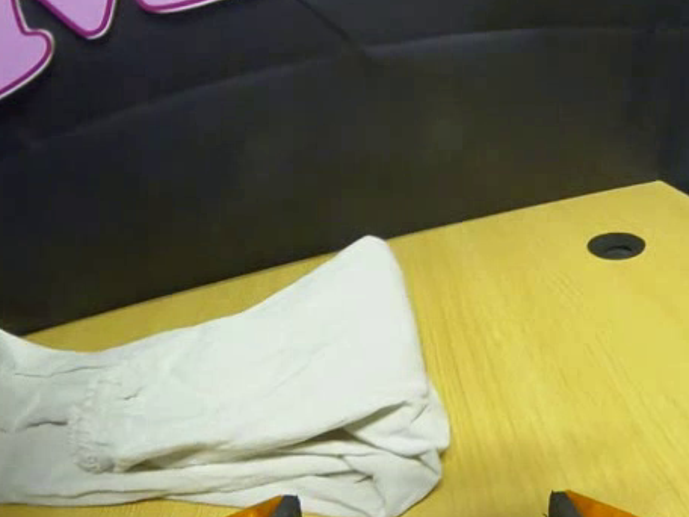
In terms of distance to the camera, between point [173, 408] and point [227, 32] the larger belongs to point [227, 32].
Point [183, 64] sits 39.5 cm from the camera.
The depth of point [389, 419] is 25.3 cm.
Point [162, 301] appears at a camera distance of 57.4 cm.
